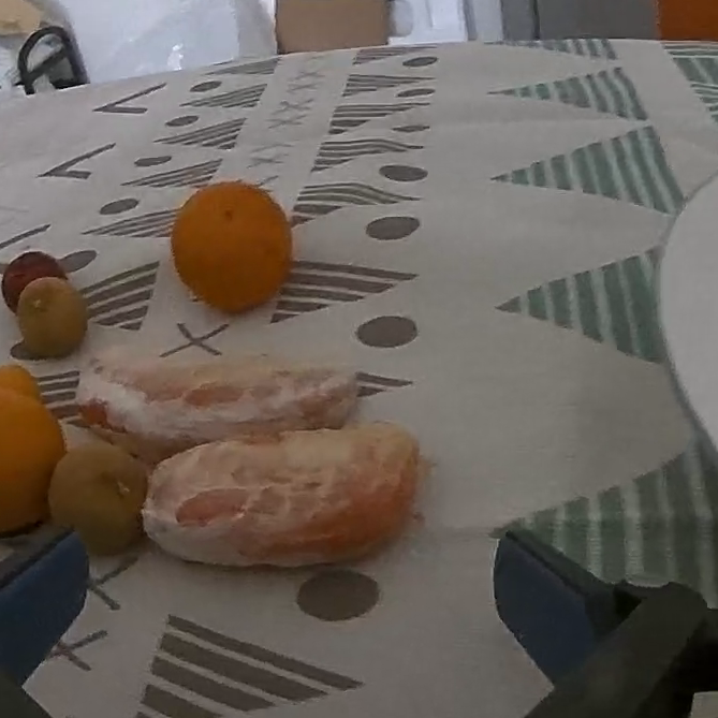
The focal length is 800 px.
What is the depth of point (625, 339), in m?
0.221
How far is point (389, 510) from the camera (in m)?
0.179
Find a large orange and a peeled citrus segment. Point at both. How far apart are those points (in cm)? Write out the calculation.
Large orange: at (232, 239), depth ≈ 25.7 cm
Peeled citrus segment: at (292, 497), depth ≈ 18.0 cm
Difference across the image ≈ 7.1 cm
Depth difference = 25.7 - 18.0 = 7.7 cm
Total distance = √(difference across the image² + depth difference²) = √(7.1² + 7.7²) = 10.5 cm
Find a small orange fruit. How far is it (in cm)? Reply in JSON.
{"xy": [5, 376], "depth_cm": 23.4}
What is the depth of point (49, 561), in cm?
11.6
